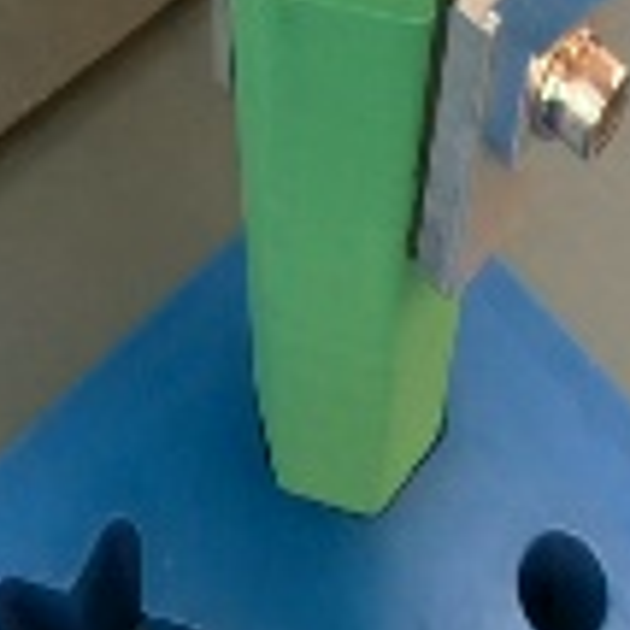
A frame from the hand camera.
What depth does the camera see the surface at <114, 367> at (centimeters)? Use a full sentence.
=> The distance between the lens and the surface at <114, 367> is 21.2 centimeters.
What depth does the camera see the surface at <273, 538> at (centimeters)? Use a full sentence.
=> The distance between the lens and the surface at <273, 538> is 19.6 centimeters.
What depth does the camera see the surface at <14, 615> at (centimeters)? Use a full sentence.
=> The distance between the lens and the surface at <14, 615> is 19.8 centimeters.
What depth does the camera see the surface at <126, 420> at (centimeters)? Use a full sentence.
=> The distance between the lens and the surface at <126, 420> is 20.6 centimeters.
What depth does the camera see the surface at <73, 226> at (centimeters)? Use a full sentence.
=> The distance between the lens and the surface at <73, 226> is 28.9 centimeters.
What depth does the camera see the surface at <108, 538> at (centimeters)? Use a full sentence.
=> The distance between the lens and the surface at <108, 538> is 19.9 centimeters.
